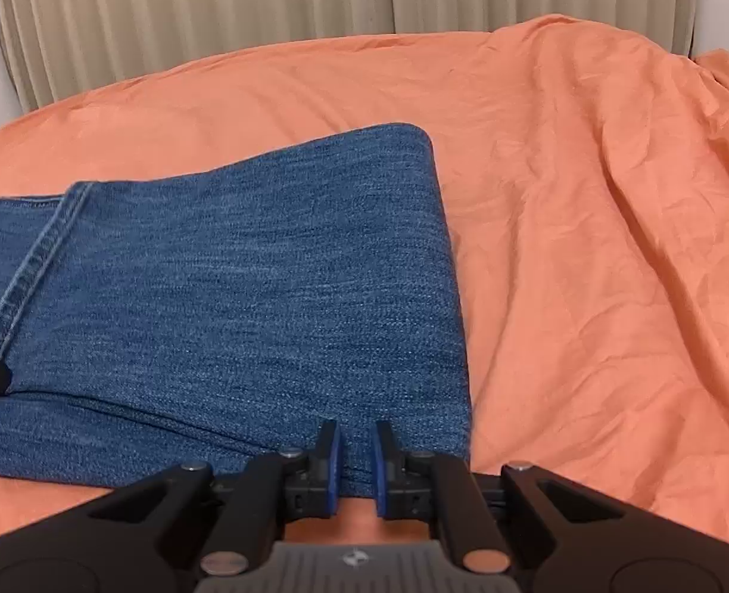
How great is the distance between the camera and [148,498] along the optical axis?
0.231ft

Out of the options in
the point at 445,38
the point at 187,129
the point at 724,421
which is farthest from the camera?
the point at 445,38

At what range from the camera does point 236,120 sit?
416 mm

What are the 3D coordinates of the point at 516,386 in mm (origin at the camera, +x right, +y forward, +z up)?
(57, 155, -33)

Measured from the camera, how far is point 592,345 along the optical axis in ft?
0.545

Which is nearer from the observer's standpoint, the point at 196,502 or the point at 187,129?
the point at 196,502

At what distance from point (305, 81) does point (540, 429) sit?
50.7 centimetres

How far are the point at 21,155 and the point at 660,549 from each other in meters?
0.767

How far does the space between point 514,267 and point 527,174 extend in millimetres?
115

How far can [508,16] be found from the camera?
1204mm

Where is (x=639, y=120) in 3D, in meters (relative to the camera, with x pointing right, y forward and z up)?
(0.275, 0.359, 0.184)

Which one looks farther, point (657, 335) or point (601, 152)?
point (601, 152)

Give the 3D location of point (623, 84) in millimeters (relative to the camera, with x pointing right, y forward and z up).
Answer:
(310, 424, 264)

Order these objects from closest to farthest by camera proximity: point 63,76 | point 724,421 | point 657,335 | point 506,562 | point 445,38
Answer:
point 506,562 < point 724,421 < point 657,335 < point 445,38 < point 63,76

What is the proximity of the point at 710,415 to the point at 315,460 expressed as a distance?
15.2cm

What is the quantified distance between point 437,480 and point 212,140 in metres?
0.381

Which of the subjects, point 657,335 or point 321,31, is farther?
point 321,31

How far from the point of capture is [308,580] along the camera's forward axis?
0.050 m

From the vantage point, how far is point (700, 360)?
0.149m

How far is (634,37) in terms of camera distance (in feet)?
1.748

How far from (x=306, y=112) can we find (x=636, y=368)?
36.9cm

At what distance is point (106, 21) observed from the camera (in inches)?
43.05

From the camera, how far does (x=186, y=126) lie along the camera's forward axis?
0.429m
